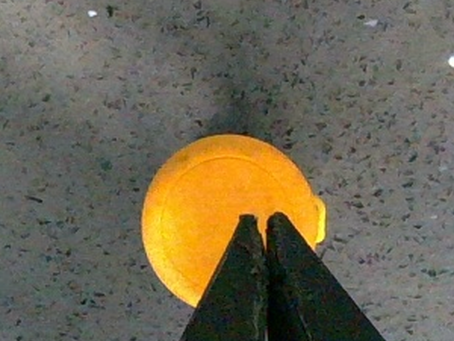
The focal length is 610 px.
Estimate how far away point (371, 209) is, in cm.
18.5
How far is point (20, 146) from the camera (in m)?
0.196
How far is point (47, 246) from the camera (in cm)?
19.1
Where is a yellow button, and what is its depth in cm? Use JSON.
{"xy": [220, 179], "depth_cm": 12.2}
